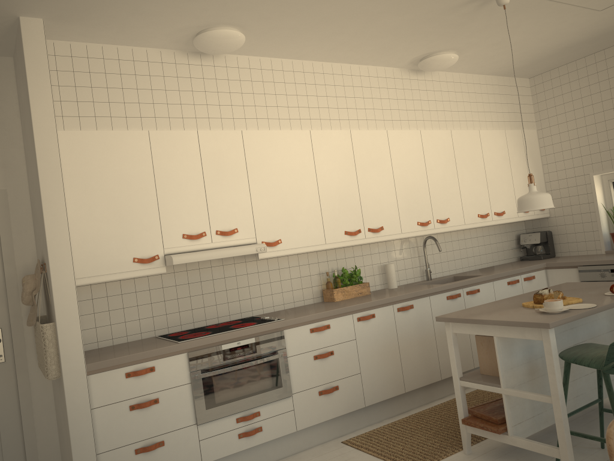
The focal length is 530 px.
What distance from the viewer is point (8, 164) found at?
11.1 feet

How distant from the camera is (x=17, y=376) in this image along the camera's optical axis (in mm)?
3292

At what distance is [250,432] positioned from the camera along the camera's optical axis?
3448 mm

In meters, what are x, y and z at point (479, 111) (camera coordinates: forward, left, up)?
(5.34, -1.73, 1.16)

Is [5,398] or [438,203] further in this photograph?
[438,203]

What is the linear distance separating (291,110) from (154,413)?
2396mm

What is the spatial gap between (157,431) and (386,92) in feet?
10.8

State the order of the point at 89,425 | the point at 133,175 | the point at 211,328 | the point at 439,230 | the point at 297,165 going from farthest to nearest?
1. the point at 439,230
2. the point at 297,165
3. the point at 211,328
4. the point at 133,175
5. the point at 89,425

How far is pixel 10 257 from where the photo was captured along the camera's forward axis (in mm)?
3339

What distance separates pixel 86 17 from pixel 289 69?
1599mm

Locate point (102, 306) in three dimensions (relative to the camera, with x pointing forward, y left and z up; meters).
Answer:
(3.60, 1.38, -0.54)

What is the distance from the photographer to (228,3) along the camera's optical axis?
124 inches

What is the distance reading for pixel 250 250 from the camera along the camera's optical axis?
368 centimetres

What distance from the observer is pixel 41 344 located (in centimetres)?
297

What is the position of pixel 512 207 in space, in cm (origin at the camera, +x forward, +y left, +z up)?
(544, -210, 20)

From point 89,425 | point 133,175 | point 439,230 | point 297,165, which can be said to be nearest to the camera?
point 89,425

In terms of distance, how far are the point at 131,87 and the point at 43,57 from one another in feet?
2.03

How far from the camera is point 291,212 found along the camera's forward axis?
407 cm

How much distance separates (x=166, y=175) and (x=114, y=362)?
49.3 inches

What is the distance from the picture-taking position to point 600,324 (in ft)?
11.8

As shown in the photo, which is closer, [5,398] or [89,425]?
[89,425]

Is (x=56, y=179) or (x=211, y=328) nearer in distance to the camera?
(x=56, y=179)

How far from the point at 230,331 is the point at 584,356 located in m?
2.07
